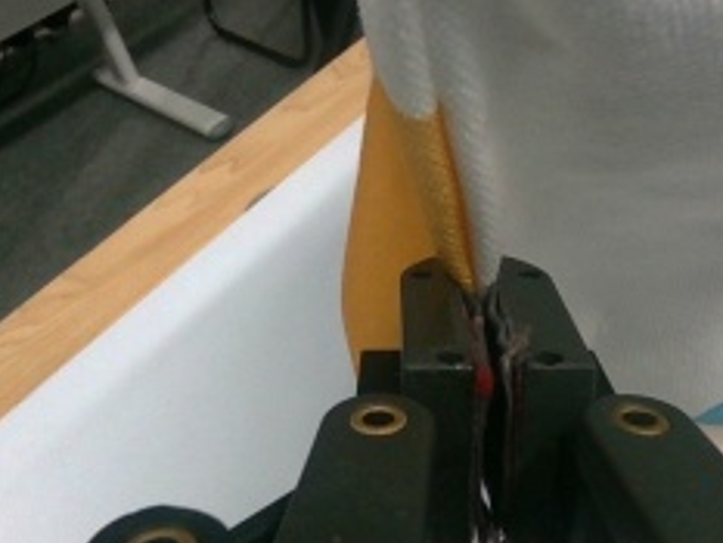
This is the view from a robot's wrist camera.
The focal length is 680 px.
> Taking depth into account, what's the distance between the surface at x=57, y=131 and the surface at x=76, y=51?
0.390 m
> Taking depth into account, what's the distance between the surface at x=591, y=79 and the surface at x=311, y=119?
0.408 m
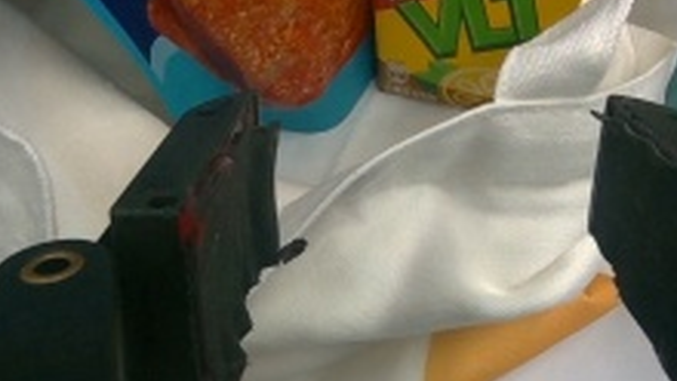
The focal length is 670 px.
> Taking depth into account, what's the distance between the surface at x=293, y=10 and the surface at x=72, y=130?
0.071 m
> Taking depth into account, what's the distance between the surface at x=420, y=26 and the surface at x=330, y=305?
0.103 m
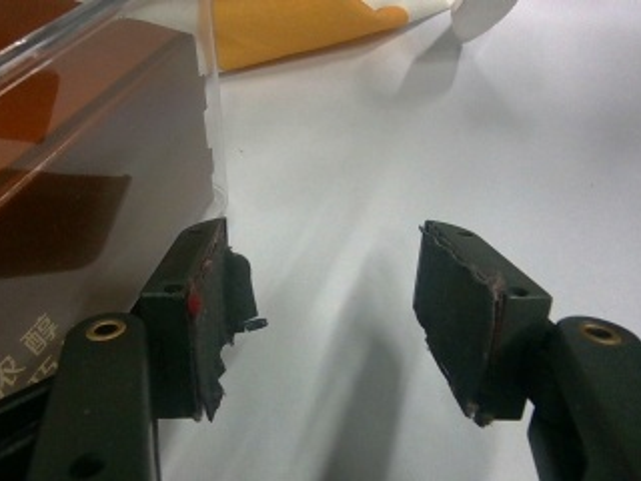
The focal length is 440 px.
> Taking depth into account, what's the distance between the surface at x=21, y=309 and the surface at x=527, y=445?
0.112 m
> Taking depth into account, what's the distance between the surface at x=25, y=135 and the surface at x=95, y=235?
0.025 m
